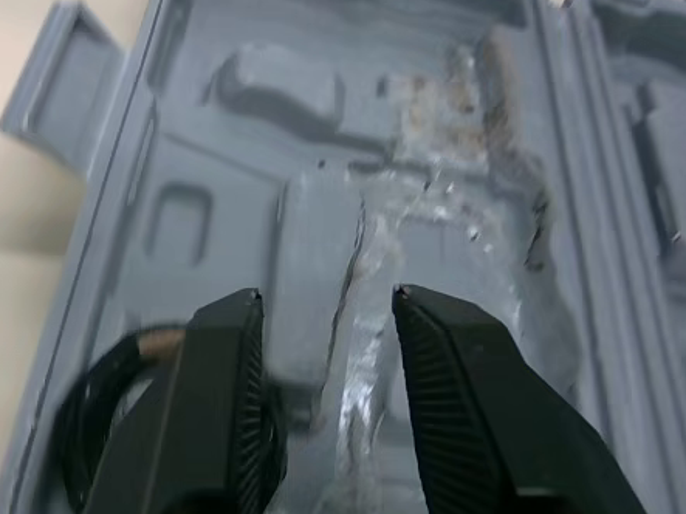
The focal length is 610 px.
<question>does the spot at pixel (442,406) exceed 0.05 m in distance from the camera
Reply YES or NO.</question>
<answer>YES</answer>
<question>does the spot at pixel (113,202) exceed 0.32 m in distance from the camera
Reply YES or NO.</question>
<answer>NO</answer>
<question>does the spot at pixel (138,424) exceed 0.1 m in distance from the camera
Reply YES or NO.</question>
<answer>NO</answer>
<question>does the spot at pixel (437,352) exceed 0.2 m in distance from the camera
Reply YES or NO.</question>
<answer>NO</answer>
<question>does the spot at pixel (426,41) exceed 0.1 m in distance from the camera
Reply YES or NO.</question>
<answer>YES</answer>
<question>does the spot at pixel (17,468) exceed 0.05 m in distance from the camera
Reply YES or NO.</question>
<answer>YES</answer>
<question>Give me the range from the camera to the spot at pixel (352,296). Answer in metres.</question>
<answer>0.143 m</answer>
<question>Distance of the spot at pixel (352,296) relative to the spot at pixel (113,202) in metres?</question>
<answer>0.058 m</answer>
